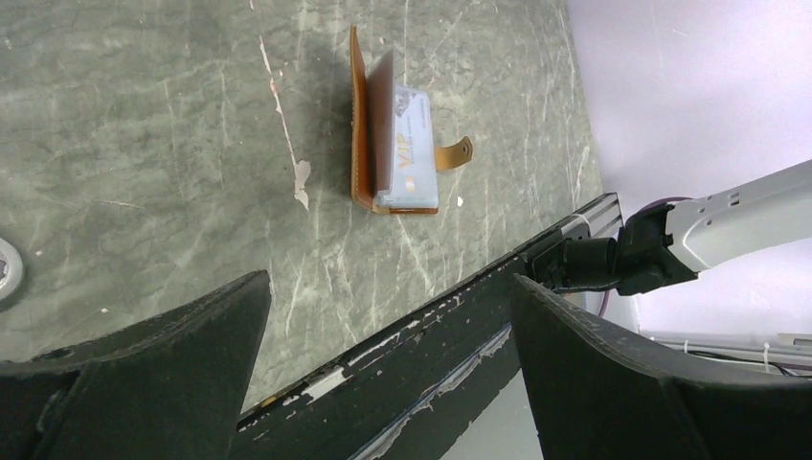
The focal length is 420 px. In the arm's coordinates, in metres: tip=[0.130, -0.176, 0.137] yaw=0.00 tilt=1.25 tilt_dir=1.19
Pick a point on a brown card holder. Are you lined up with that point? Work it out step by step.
Brown card holder: pixel (455, 155)
Where the gripper would land, going straight down: (228, 290)
Offset right in the picture ≈ 0.181 m
Offset up in the picture ≈ 0.127 m
Picture right, in the arm's axes = (cos(yaw), sin(yaw)) = (cos(0.00), sin(0.00)) = (1.000, 0.000)
Picture up, in the arm's axes = (-sin(yaw), cos(yaw)) = (0.000, 1.000)
Move = offset right · picture right + offset up · picture up = 0.181 · (1.000, 0.000) + 0.127 · (0.000, 1.000) = (0.181, 0.127) m
Goal = tip + move = (0.130, -0.176) + (0.181, 0.127) = (0.311, -0.049) m
Distance to move = √(0.181² + 0.127²) = 0.221 m
Lined up (within 0.02 m)? 0.221 ≥ 0.02, so no
